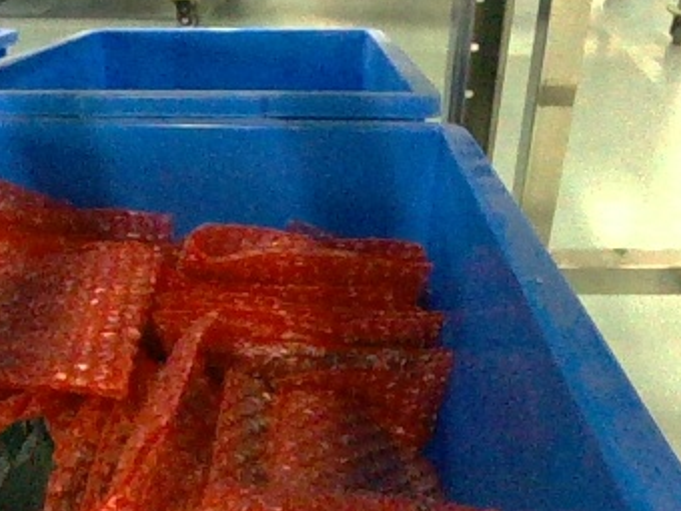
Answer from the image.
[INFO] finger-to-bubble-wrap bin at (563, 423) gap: 14.1 cm.
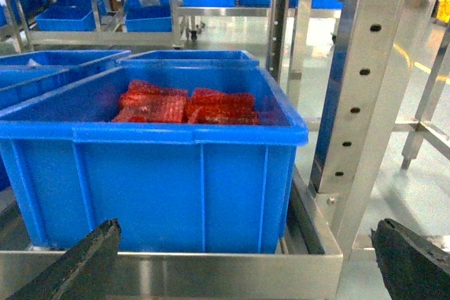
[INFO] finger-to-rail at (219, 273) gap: 28.3 cm.
